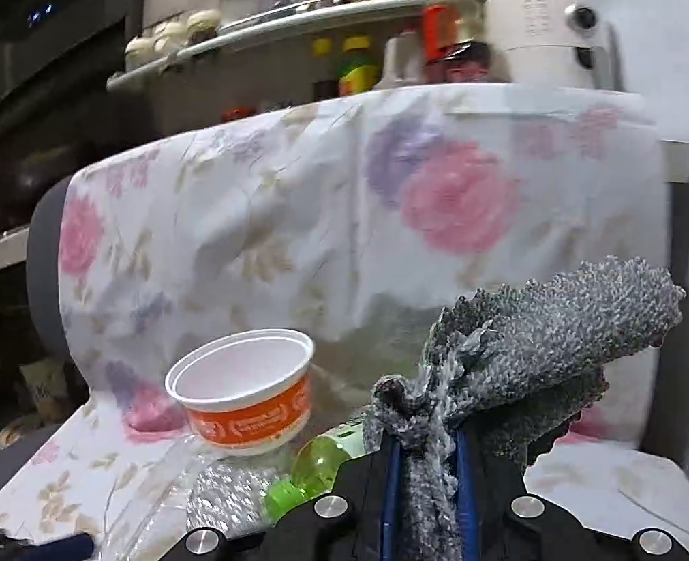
the flower-print seat cover at [300, 211] depth estimate (cm) ... 41.5
